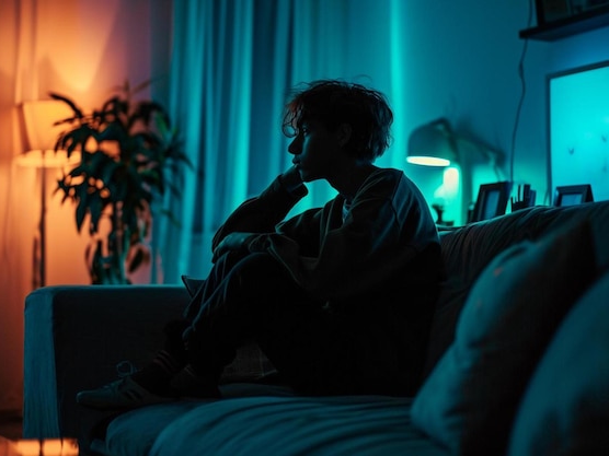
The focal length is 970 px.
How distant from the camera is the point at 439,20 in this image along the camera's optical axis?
13.6 feet

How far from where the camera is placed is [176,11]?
4755mm

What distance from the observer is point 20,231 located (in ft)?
15.1

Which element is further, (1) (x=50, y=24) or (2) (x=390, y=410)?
(1) (x=50, y=24)

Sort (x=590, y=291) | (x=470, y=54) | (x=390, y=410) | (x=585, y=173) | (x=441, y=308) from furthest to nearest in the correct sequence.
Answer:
1. (x=470, y=54)
2. (x=585, y=173)
3. (x=441, y=308)
4. (x=390, y=410)
5. (x=590, y=291)

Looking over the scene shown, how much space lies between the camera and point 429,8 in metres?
4.21

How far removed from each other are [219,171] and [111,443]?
2824 mm

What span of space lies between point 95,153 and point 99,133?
0.36 ft

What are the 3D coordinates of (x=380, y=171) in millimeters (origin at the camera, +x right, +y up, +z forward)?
(172, 129, 2192)

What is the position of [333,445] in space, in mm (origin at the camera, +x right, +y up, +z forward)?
(42, -315, 1403)

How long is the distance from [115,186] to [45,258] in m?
0.60

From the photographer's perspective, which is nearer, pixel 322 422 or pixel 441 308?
pixel 322 422

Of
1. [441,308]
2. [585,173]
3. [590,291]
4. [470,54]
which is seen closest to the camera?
[590,291]

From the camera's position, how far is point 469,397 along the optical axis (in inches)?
45.8

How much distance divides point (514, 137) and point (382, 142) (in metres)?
1.43

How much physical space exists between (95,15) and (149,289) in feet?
9.22

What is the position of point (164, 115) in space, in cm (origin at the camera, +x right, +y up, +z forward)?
(-68, 55, 472)

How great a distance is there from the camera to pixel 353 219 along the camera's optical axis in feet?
6.69

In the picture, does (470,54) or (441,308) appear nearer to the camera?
(441,308)

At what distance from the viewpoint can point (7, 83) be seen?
458 centimetres

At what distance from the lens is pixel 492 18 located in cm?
384

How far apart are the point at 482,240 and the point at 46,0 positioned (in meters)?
3.35

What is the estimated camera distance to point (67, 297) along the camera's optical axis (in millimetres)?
2323
